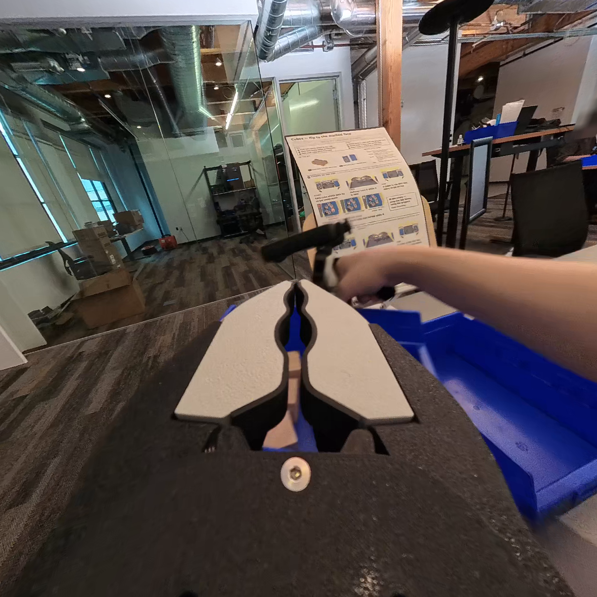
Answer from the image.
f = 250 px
How far does point (x=393, y=113) lie from the point of view of this shot? No need to be exact.
9ft

how far is point (x=413, y=56) from point (x=425, y=261) in real life
No need to be exact.
20ft

How far into the scene is point (x=8, y=364), counting from the camera? No need to be exact.
8ft

Which sits in front relative to the camera, point (x=376, y=154) or point (x=413, y=56)?
point (x=376, y=154)

Which is closer: point (x=558, y=212), point (x=425, y=261)?
point (x=425, y=261)

What's the depth to point (x=539, y=144)? No need to be exact.
7ft

